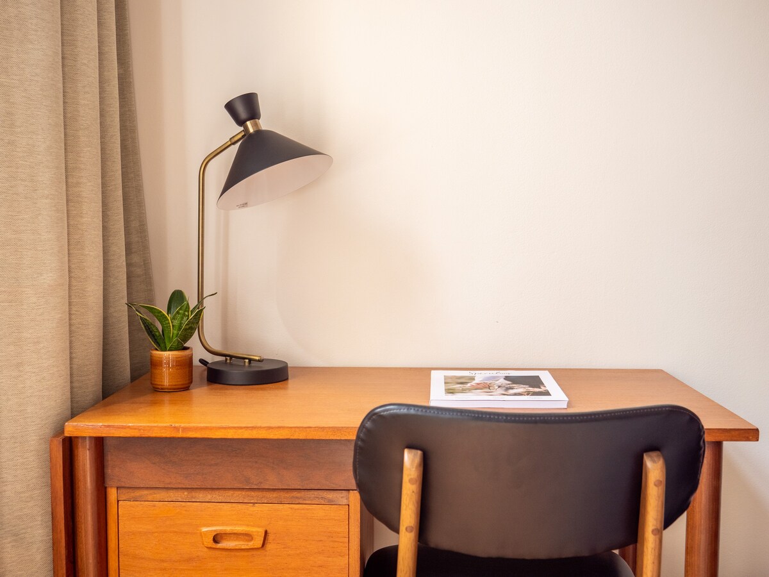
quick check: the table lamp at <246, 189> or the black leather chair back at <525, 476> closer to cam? black leather chair back
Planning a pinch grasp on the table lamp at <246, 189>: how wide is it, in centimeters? 24.9
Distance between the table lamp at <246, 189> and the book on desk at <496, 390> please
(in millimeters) 641
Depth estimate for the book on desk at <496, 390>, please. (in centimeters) 163.9
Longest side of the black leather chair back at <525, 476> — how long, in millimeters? 470
